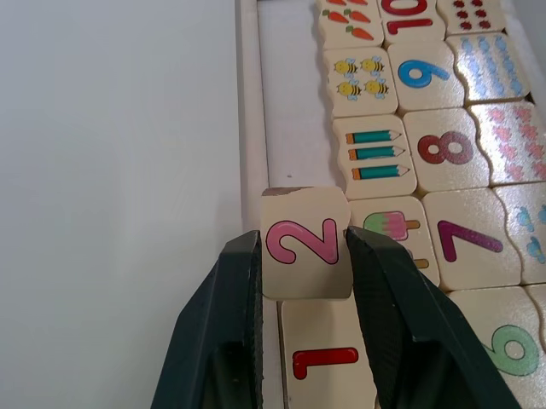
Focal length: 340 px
Prompt: Give me the range from the camera to pixel <470, 112>. Measure in cm.
Response: Pixel <470, 112> sits about 13.6 cm away.

Prompt: camera to pixel <239, 15> distance pls
Measure in cm.
Response: 16.9 cm.

Prompt: For pixel <496, 353> and pixel <202, 149>, whose distance to the camera is larger?
Response: That's pixel <202, 149>.

Prompt: what depth is pixel <274, 31> at
Measure in cm.
Response: It's 16.3 cm away.

Prompt: How far is pixel <346, 115> from where the picture was taken (cm)?
Response: About 13.9 cm from the camera.

Prompt: If I'm looking through this camera, how far away is pixel <167, 143> (cm)?
Response: 14.9 cm or so.

Prompt: Pixel <470, 112> is how far from pixel <239, 15> (cm)?
Response: Roughly 12.0 cm in a straight line.

